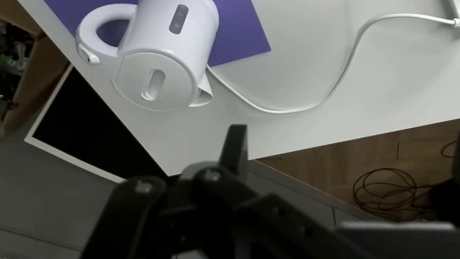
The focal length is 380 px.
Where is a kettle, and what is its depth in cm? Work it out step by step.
Location: (170, 33)
Endpoints: (76, 36), (211, 49)
Size in the image = √((211 − 76)² + (49 − 36)²) = 136 px
Physical size ≈ 18.2 cm
Distance = focal length × physical size ÷ size in the image = 380 × 18.2 ÷ 136 = 50.9 cm
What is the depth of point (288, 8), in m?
0.66
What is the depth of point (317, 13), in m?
0.67
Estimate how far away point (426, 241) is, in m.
0.09
